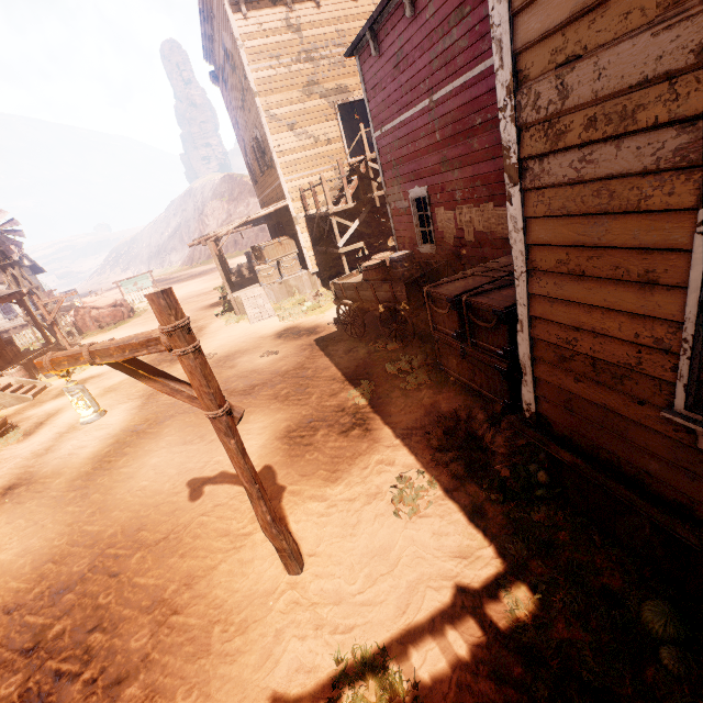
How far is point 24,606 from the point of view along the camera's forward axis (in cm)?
464

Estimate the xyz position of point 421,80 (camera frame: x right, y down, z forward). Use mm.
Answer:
(1521, -5904, 7664)

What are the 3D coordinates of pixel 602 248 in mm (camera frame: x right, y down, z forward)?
(1682, -688, 2355)

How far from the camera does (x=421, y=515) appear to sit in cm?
429

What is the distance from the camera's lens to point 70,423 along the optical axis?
10.0m

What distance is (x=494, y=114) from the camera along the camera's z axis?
6.24 metres

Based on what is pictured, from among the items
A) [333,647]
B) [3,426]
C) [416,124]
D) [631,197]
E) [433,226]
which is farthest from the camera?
[3,426]

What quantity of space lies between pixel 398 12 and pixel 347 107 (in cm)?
1859

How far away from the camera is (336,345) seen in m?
9.99

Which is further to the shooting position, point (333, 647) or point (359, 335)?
point (359, 335)

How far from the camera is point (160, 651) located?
144 inches

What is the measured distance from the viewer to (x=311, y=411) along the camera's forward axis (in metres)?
7.14

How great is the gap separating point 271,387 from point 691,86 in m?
8.14

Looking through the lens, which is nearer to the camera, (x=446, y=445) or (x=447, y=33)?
(x=446, y=445)

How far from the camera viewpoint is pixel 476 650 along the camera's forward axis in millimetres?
2961

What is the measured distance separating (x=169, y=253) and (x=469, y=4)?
243 ft

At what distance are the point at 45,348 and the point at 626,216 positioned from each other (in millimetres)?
21721

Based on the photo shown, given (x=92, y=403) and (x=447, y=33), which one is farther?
(x=447, y=33)

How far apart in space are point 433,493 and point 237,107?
69.3 feet

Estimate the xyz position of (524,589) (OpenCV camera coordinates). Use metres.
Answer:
(1.61, 2.21, 3.27)

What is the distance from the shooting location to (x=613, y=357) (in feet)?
8.41

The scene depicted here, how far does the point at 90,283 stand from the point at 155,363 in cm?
7594

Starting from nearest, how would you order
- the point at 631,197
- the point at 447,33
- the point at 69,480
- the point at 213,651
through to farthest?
the point at 631,197, the point at 213,651, the point at 447,33, the point at 69,480
